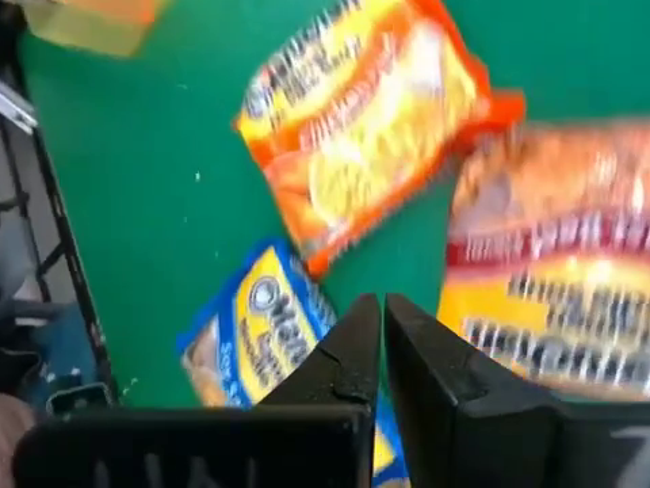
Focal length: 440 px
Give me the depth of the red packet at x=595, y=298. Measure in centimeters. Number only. 16.1
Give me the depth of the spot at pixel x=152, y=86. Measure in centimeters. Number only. 36.2
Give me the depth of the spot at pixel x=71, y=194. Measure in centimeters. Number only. 42.6
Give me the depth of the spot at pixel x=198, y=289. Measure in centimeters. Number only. 31.7
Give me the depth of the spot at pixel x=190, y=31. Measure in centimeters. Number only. 33.8
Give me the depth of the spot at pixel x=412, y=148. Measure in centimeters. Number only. 20.9
